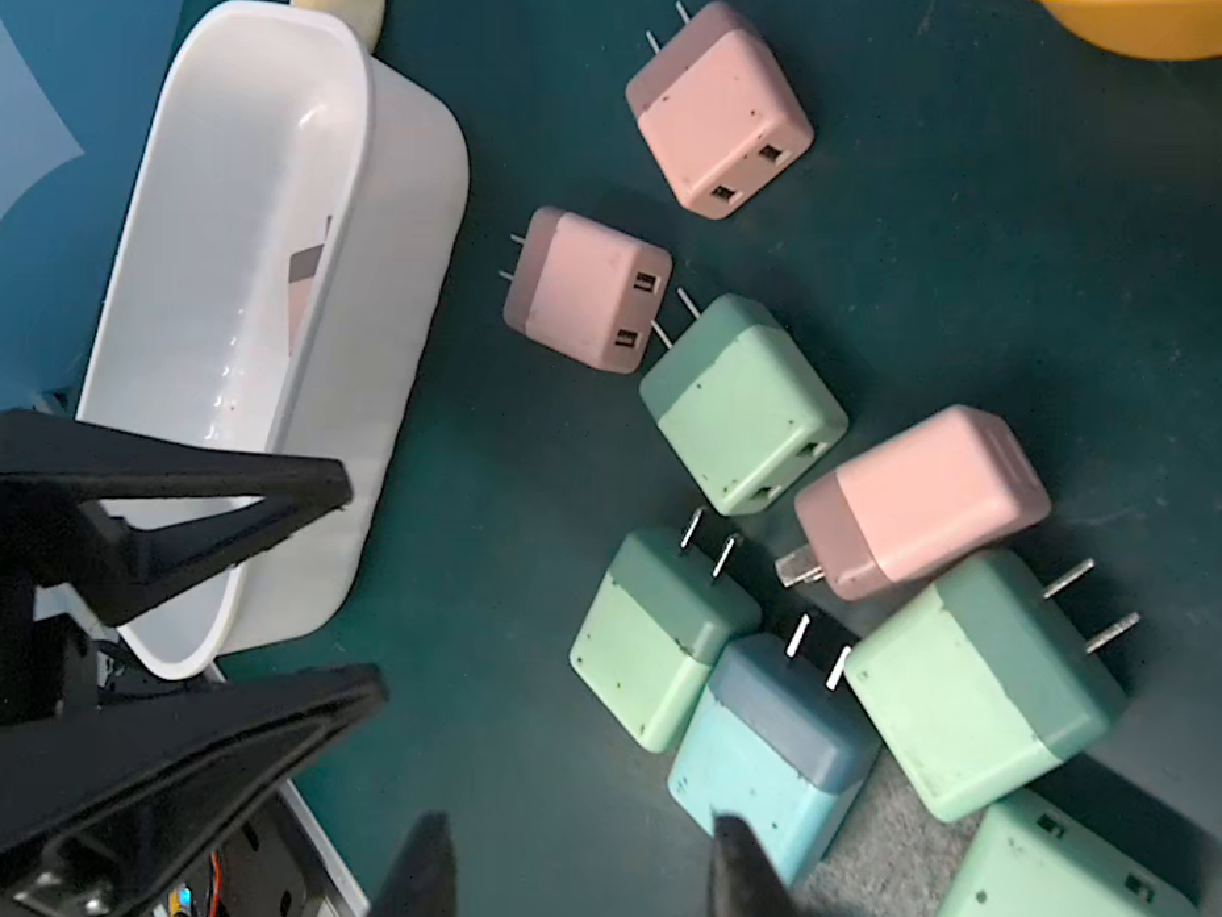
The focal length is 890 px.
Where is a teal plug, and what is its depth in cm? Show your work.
Location: (739, 400)
Opposite edges: (666, 439), (794, 346)
Size in pixels = √((794 - 666)² + (439 - 346)²) = 158 px
Real size ≈ 4.3 cm
Depth = focal length · real size / size in pixels = 890 · 4.3 / 158 = 24.2 cm
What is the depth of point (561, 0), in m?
0.336
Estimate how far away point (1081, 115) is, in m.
0.219
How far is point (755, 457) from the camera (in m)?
0.239
